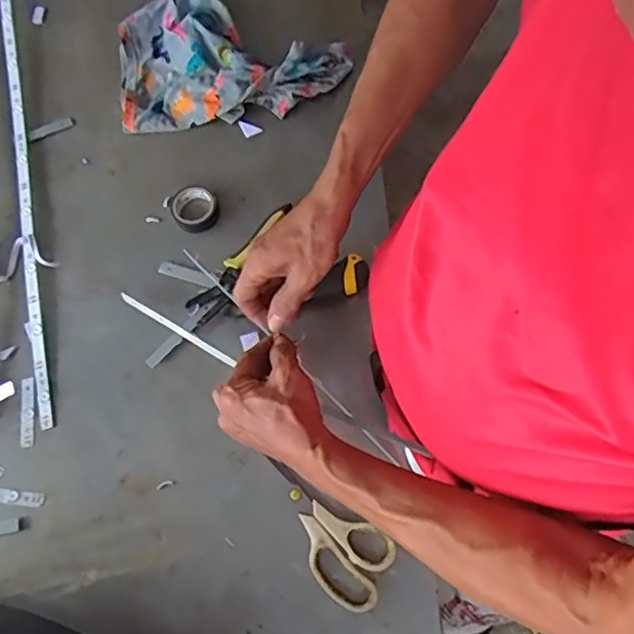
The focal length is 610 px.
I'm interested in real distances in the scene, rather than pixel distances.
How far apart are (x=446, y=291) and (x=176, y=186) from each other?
452 mm

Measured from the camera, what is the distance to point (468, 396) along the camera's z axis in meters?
0.395

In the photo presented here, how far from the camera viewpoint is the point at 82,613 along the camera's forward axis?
0.576 m

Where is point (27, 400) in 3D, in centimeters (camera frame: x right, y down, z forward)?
(-31.3, 9.0, 65.5)

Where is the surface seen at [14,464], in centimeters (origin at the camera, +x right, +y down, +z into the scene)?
(-31.4, 15.3, 63.0)

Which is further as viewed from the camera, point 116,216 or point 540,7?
point 116,216

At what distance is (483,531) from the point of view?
0.405 m

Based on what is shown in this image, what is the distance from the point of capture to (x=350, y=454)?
18.51 inches

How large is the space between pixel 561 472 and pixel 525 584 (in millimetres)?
73

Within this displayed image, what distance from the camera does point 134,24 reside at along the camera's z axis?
2.625ft

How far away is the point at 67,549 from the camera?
597 mm

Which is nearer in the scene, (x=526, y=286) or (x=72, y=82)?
(x=526, y=286)

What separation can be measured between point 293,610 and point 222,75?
0.626m

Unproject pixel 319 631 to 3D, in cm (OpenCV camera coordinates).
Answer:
(0.2, 28.9, 56.0)

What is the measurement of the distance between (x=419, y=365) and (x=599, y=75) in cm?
22.5

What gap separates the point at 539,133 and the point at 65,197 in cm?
61.2

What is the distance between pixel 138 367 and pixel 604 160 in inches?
21.11

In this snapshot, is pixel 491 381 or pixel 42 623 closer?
pixel 491 381

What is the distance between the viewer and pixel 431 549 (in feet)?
1.379

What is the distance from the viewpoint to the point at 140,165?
766 millimetres

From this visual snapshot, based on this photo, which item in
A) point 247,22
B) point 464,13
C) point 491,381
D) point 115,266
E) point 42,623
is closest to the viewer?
point 491,381

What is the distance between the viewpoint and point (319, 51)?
2.519 ft

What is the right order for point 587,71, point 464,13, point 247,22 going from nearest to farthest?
point 587,71 → point 464,13 → point 247,22
